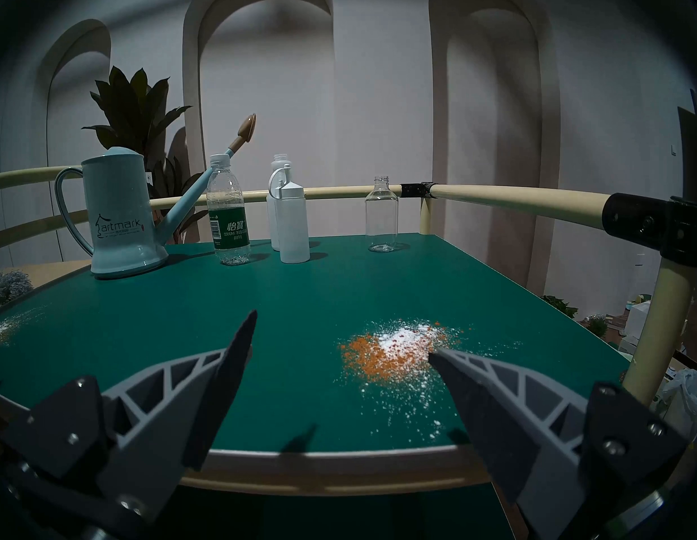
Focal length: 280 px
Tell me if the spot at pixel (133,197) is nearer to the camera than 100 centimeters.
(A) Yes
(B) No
A
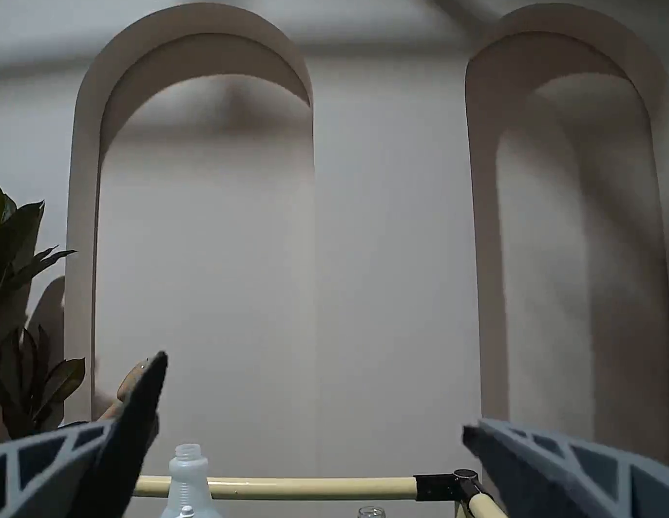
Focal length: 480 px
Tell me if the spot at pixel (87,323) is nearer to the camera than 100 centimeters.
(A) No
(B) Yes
A
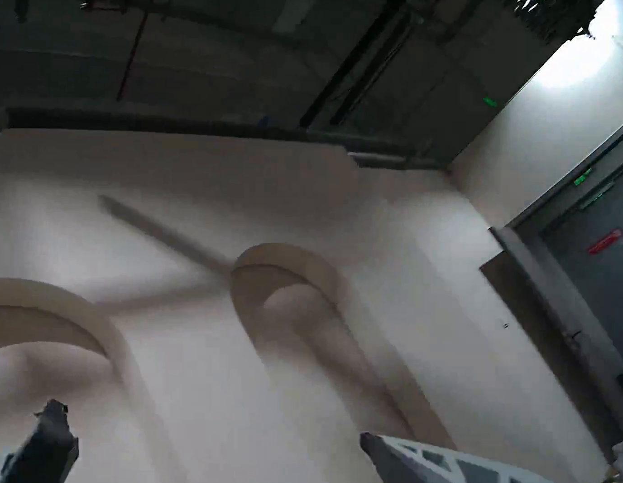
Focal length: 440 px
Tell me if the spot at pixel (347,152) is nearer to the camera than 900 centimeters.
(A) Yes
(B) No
A
